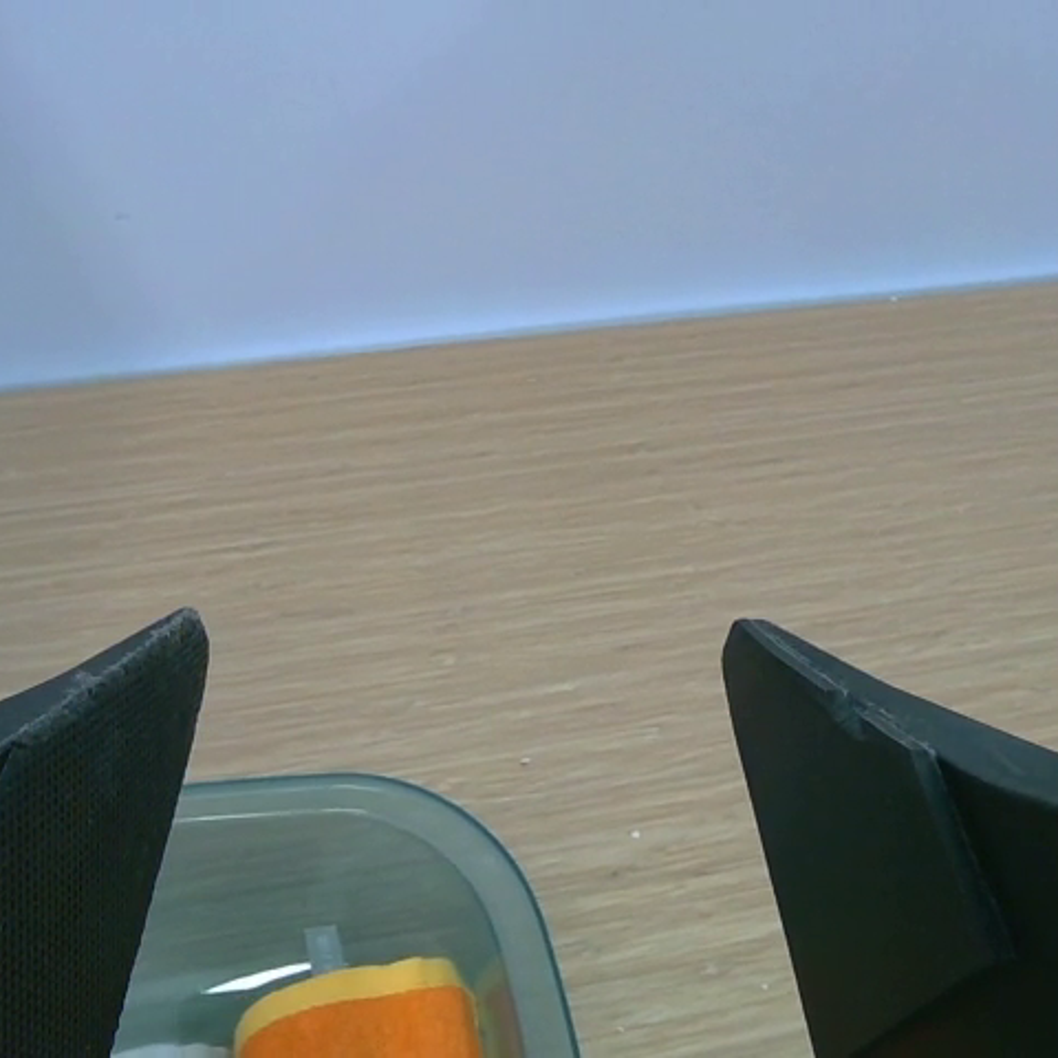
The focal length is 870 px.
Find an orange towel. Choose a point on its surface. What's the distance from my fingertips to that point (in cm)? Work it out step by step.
Where the fingertips would meet: pixel (474, 640), depth ≈ 14.9 cm
Orange towel: pixel (411, 1008), depth ≈ 26.9 cm
Ahead = object depth - fingertip depth = 26.9 - 14.9 = 12.0 cm
Right of the fingertips ≈ -2.3 cm
Down from the fingertips ≈ 13.0 cm
Straight-line distance = √(ahead² + right² + down²) = √(12.0² + (-2.3)² + 13.0²) = 17.8 cm
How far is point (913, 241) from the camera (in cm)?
74.0
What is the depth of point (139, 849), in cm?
12.0
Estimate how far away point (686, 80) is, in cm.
61.3
